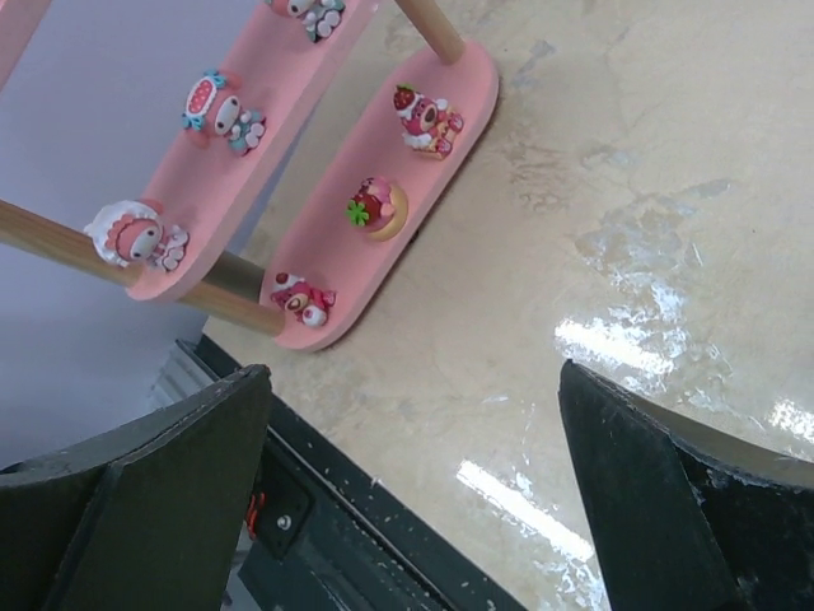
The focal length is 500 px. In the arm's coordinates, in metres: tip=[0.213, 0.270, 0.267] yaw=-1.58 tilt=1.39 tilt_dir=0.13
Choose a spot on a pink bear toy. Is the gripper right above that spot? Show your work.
Pink bear toy: at (216, 113)
Where the gripper would land: (642, 477)
Offset right in the image ≈ -0.181 m
Offset up in the image ≈ 0.237 m
Image right, in the arm's axes = (cos(yaw), sin(yaw)) = (cos(-1.58), sin(-1.58)) = (-0.009, -1.000)
Image up, in the arm's axes = (-sin(yaw), cos(yaw)) = (1.000, -0.009)
Move = offset right * image right + offset up * image up = -0.181 * (-0.009, -1.000) + 0.237 * (1.000, -0.009) = (0.239, 0.179) m
Target = tip + move = (0.213, 0.270) + (0.239, 0.179) = (0.452, 0.449) m
Length of the move = sqrt(0.239^2 + 0.179^2) = 0.299 m
Lined up (within 0.02 m)? 0.299 >= 0.02, so no
